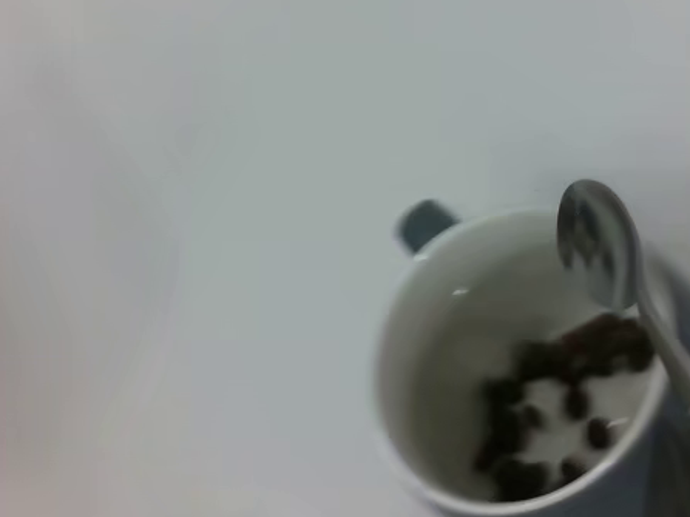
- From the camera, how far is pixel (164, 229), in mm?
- Estimated at 448 mm.
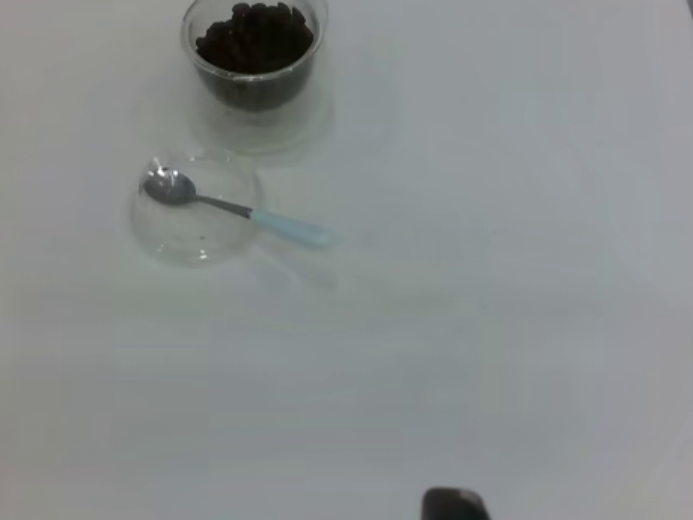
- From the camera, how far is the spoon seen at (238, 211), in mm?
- Estimated at 578 mm.
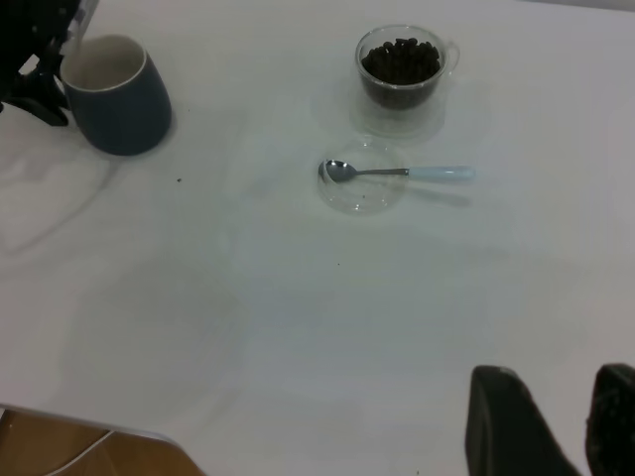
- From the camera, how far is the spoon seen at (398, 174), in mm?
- Estimated at 580 mm.
